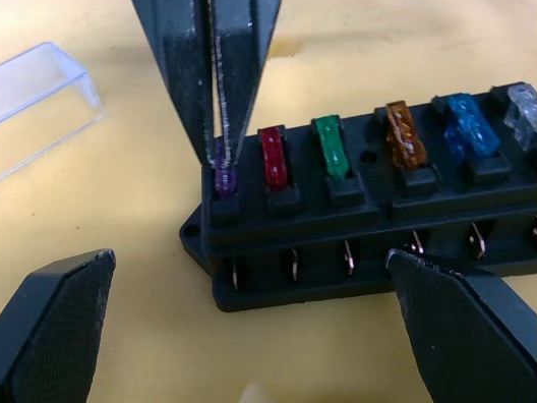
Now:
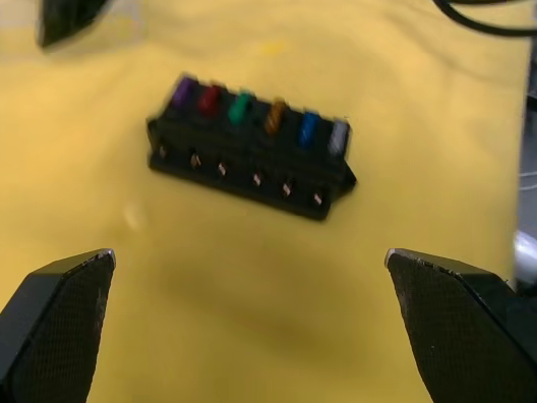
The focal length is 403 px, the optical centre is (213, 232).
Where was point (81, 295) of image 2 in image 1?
on the gripper
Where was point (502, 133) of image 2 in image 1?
out of view
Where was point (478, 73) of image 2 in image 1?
out of view
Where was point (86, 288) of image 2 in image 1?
on the gripper
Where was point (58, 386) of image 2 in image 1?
on the gripper
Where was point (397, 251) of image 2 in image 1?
on the gripper
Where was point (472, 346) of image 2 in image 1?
on the gripper
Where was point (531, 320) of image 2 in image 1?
on the gripper
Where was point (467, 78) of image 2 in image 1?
out of view
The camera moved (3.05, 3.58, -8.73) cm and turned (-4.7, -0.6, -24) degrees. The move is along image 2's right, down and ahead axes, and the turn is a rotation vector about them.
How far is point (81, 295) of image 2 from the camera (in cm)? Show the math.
Same point in image 1: it moves with the camera, so can't triangulate
Depth by eye ~ 7.9 cm
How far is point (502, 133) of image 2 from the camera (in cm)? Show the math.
Same point in image 1: out of view, so can't triangulate
Depth by eye ~ 25.4 cm
